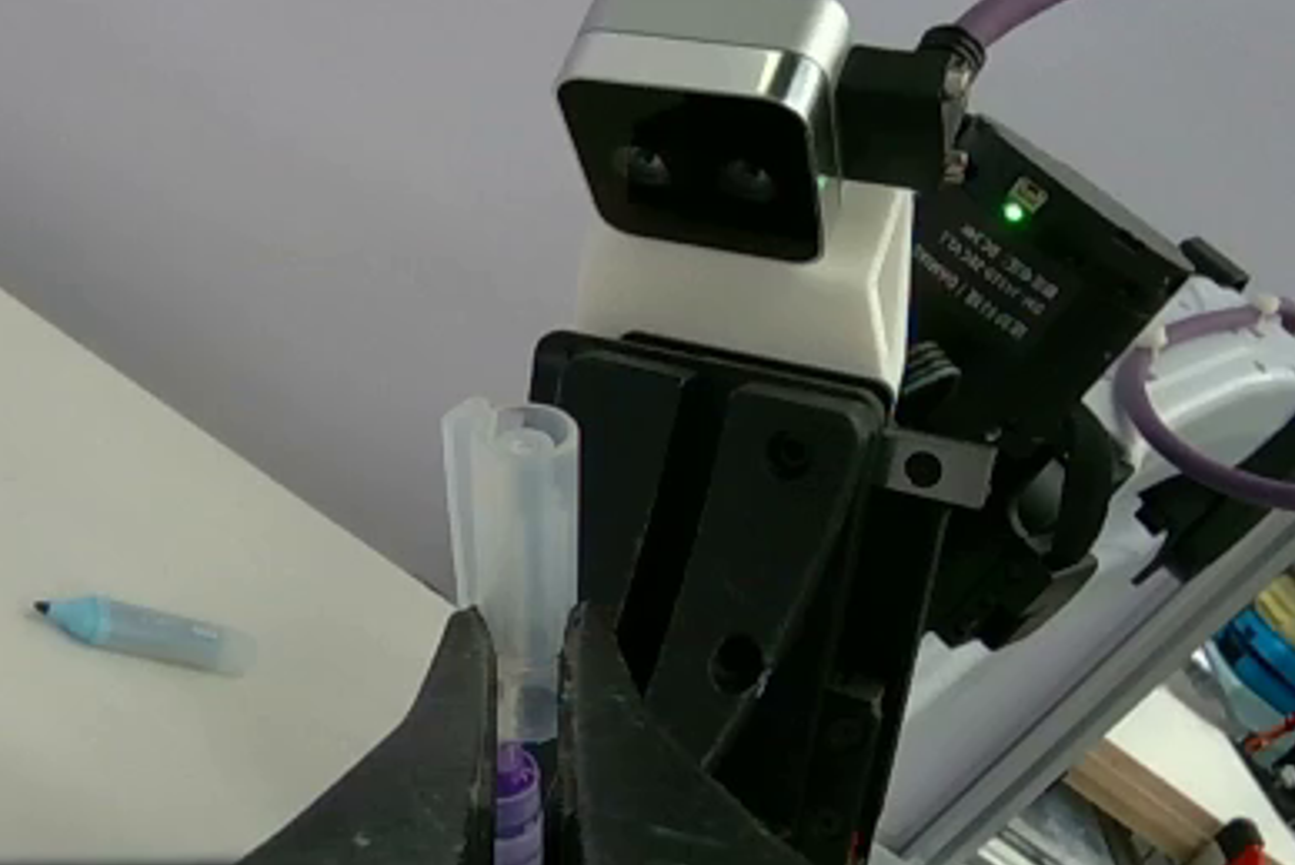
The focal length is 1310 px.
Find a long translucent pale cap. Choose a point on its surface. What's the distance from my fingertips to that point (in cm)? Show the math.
Where the fingertips would meet: at (528, 639), depth ≈ 14.9 cm
Long translucent pale cap: at (512, 455), depth ≈ 12.7 cm
Forward = object depth − fingertip depth = 12.7 − 14.9 = -2.2 cm
Right of the fingertips ≈ -0.1 cm
Down from the fingertips ≈ -2.1 cm
Straight-line distance = √(forward² + right² + down²) = √((-2.2)² + (-0.1)² + (-2.1)²) = 3.0 cm
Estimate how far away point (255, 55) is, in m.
0.744
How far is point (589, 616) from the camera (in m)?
0.144
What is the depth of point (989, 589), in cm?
32.8
